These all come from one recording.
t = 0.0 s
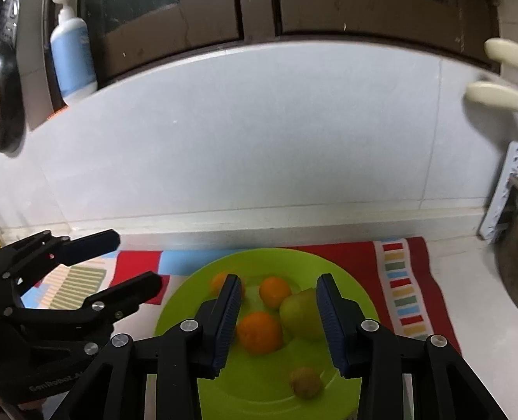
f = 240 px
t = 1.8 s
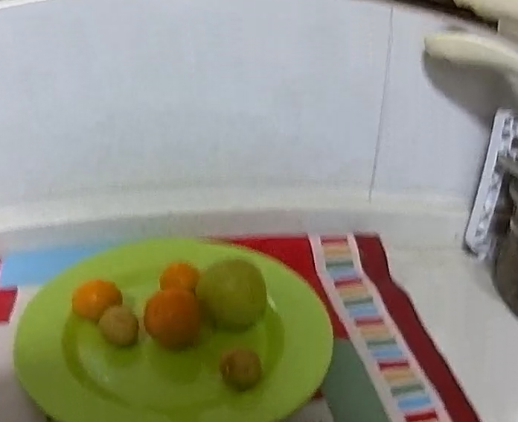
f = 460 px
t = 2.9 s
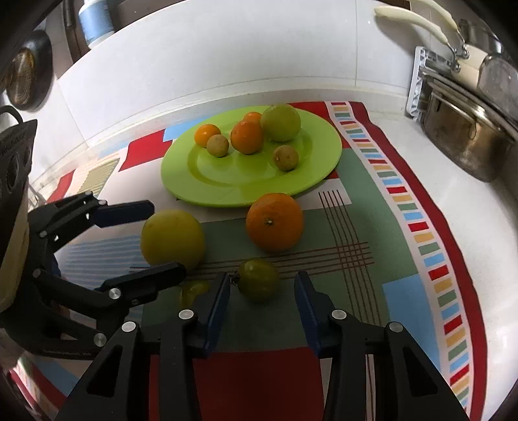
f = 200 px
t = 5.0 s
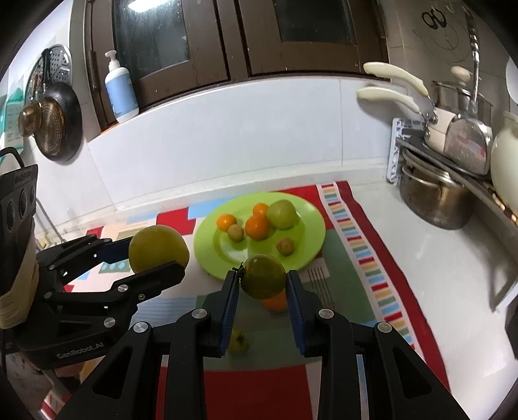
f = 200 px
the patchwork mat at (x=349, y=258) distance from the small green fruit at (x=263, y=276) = 211 millimetres
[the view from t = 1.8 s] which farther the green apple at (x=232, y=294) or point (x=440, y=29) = point (x=440, y=29)
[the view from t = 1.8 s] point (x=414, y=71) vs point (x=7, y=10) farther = point (x=414, y=71)
